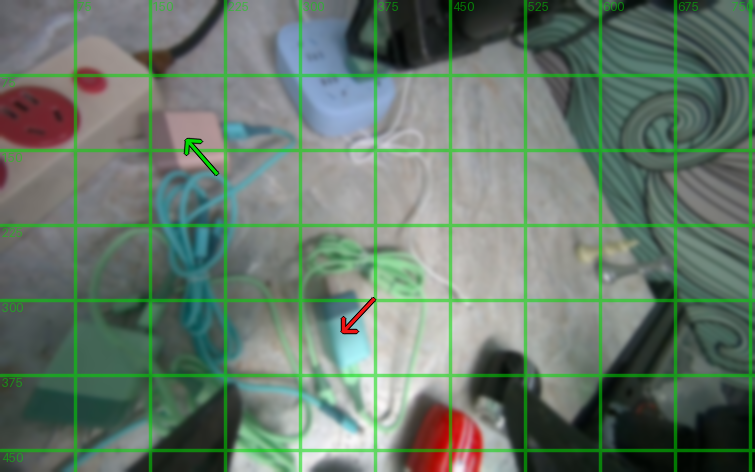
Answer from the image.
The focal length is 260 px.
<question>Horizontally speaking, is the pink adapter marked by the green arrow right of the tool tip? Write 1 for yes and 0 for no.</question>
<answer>0</answer>
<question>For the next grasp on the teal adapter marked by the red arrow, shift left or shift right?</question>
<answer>Left.</answer>
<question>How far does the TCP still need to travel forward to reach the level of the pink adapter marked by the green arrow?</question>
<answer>5 inches.</answer>
